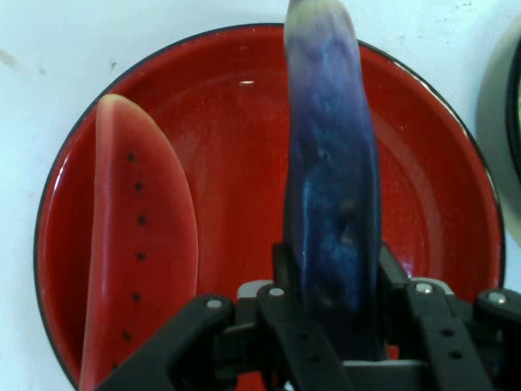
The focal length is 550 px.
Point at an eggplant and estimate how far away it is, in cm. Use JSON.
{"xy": [330, 195], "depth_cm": 15.6}
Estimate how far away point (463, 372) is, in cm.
9.6
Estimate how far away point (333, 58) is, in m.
0.161
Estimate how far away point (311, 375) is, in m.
0.097
